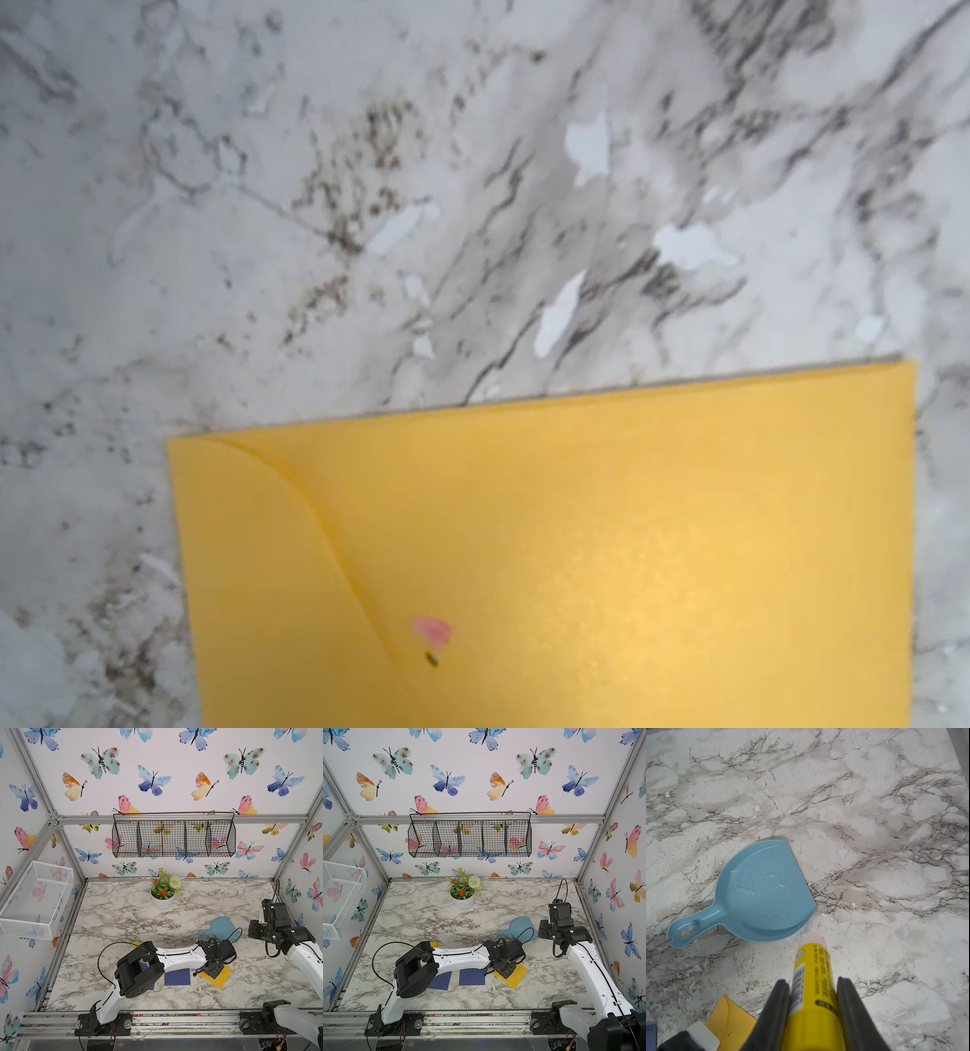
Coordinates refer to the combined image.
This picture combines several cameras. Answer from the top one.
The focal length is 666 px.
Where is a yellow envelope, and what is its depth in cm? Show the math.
Location: (609, 680)
Edge pixels: (202, 704), (910, 704)
Apparent span = 910 - 202 = 708 px
True span ~ 10.7 cm
Distance from the camera = focal length * true span / apparent span = 666 * 10.7 / 708 = 10.1 cm
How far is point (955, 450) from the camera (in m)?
0.10
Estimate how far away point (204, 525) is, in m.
0.10
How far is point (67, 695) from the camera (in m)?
0.10
